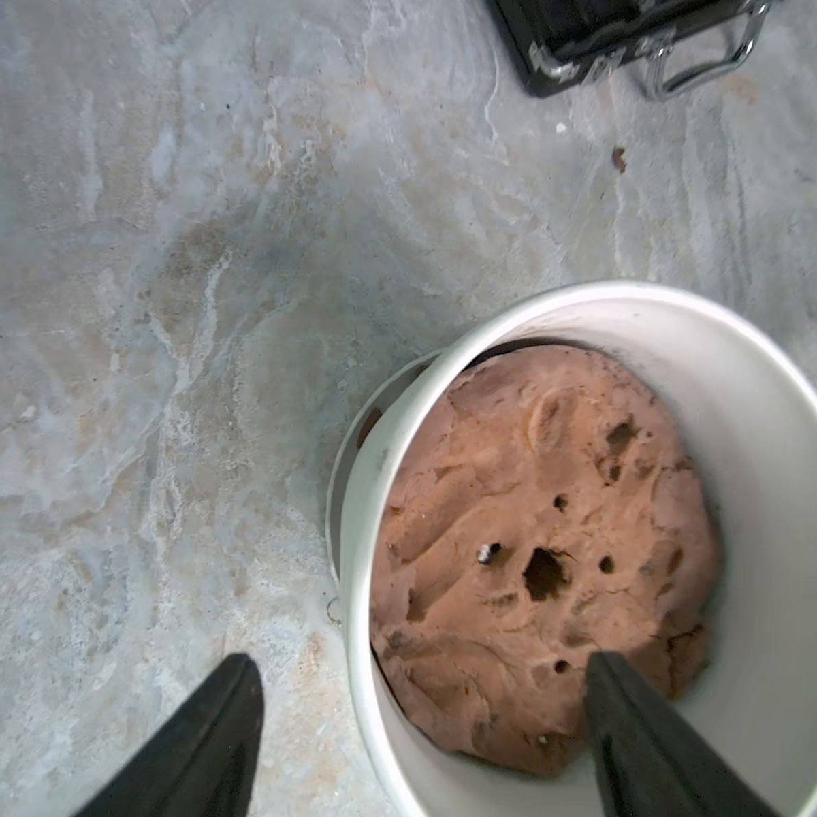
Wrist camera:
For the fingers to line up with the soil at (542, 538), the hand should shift five centimetres right.
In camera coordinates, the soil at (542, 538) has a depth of twenty centimetres.
